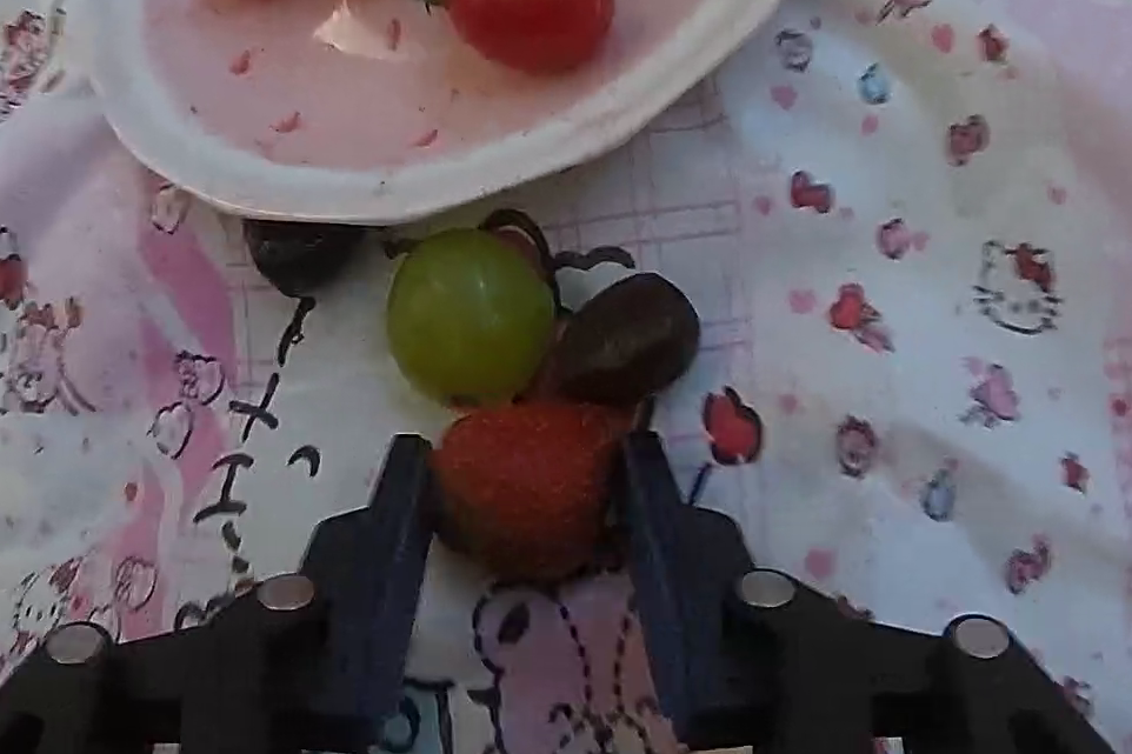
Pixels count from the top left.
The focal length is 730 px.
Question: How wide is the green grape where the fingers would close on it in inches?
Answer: 1.2 inches

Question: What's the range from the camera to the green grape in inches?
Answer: 5.0 inches

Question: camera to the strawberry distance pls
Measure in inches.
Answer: 4.4 inches

